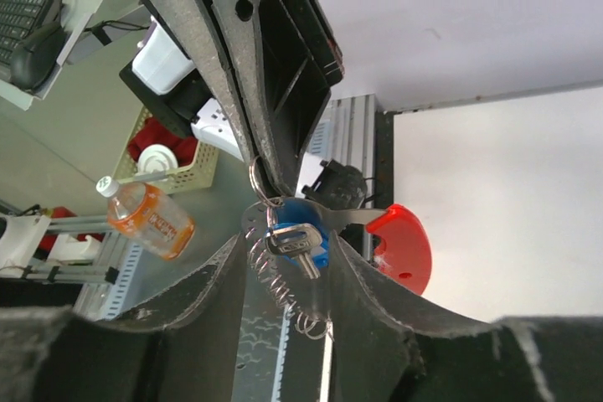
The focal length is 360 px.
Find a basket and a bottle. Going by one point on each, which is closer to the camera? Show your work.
Basket: pixel (189, 177), depth ≈ 74.1 cm
Bottle: pixel (145, 215), depth ≈ 59.6 cm
Depths: 59.6 < 74.1
Closer: bottle
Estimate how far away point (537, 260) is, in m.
0.484
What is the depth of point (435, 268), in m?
0.526
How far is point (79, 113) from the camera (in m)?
1.241
